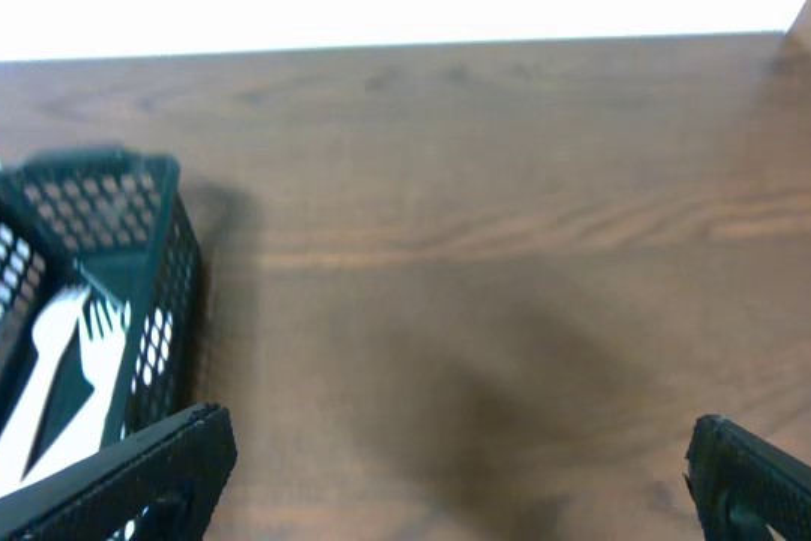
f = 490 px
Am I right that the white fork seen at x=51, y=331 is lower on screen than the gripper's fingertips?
No

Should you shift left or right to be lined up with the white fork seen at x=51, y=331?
Left

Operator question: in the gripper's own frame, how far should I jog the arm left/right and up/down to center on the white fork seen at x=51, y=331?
27.4 cm left and 10.2 cm down

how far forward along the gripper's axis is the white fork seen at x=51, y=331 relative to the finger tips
20.4 cm

